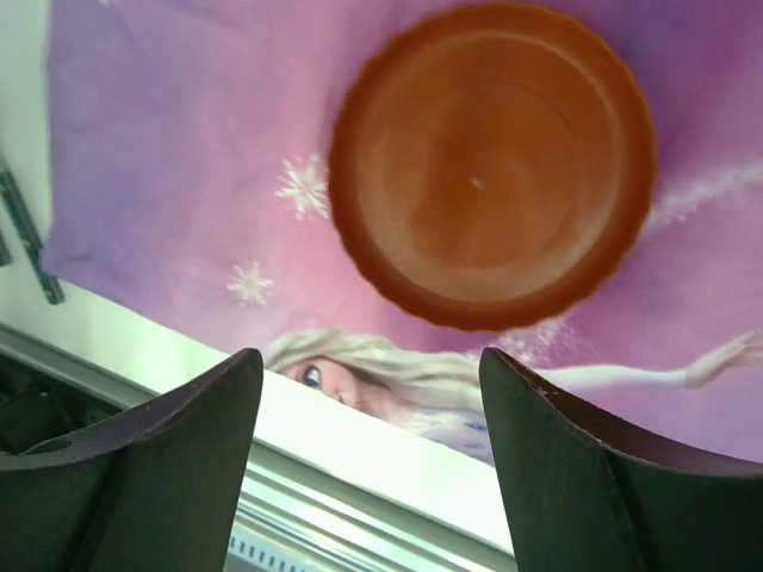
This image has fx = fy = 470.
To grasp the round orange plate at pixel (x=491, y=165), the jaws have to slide right.
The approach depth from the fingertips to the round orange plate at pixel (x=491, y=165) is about 0.143 m.
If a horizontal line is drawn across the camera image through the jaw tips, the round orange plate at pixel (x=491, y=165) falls above it.
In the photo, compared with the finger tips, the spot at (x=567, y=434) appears lower.
